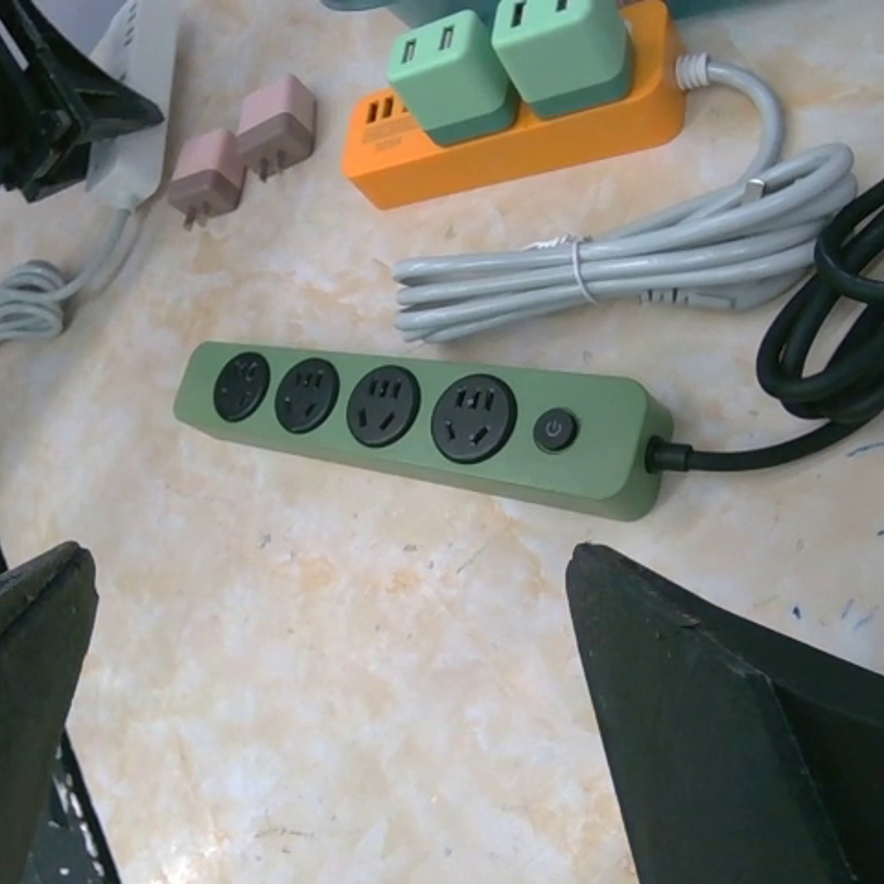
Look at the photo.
What's the green power strip at (522, 433)'s width? Tell me briefly.

Approximately 1.9 in.

Measure the straight-line distance from the plug at (560, 37) to the orange socket strip at (404, 170). Tell me briefly.

4.2 in

I'd like to know which is nearer the camera: the orange socket strip at (404, 170) or the plug at (560, 37). Tell me briefly.

The plug is closer.

